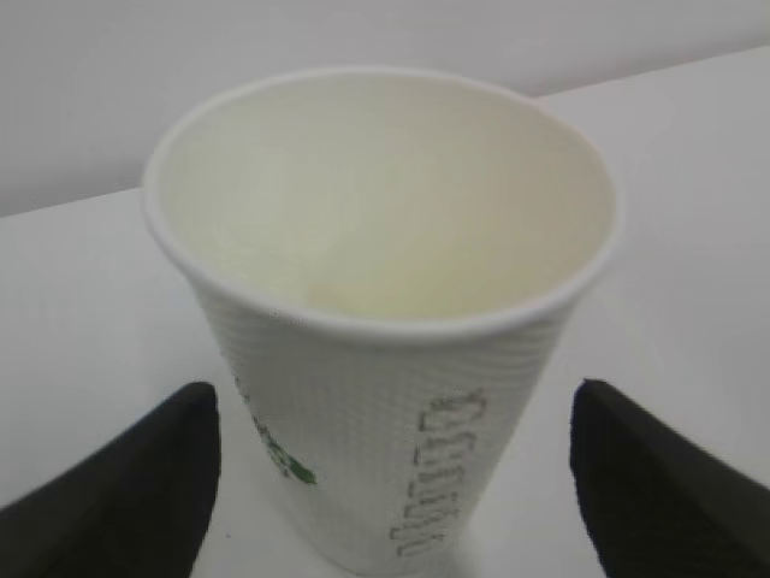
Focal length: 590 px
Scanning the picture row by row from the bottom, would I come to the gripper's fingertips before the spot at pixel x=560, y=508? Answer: No
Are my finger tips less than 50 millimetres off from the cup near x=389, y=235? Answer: No
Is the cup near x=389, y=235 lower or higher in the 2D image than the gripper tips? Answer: Higher
